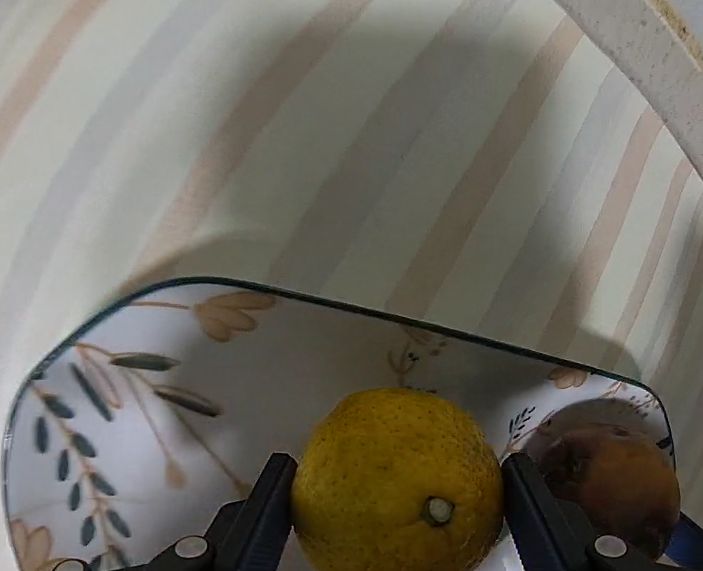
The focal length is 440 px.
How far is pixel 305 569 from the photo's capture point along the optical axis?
13.5 cm

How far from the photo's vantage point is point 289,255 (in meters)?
0.14

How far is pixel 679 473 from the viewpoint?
0.20m

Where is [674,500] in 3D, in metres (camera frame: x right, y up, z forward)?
(0.110, -0.070, 0.106)

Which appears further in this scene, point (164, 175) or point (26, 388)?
point (164, 175)

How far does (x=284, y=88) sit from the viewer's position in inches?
5.35

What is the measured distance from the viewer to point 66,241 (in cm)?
12.0

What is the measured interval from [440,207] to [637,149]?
119 mm

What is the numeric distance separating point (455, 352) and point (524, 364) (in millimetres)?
26

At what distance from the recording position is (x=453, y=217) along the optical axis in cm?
15.3

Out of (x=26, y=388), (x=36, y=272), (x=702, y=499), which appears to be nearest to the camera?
(x=26, y=388)

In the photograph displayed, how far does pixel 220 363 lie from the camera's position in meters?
0.12

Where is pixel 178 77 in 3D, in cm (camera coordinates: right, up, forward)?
(-5.8, 7.0, 12.7)

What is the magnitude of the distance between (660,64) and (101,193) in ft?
0.78

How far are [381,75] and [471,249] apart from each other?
7.2 cm

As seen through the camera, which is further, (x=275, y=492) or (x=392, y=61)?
(x=392, y=61)

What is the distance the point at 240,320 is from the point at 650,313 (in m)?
0.19

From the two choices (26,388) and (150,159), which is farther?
(150,159)

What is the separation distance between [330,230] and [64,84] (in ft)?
0.36

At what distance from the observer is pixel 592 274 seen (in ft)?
0.56

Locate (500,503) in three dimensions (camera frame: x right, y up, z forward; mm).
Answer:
(37, -55, 97)

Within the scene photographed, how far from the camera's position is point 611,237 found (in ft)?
0.57

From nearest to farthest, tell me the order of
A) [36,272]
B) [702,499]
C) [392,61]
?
1. [36,272]
2. [392,61]
3. [702,499]
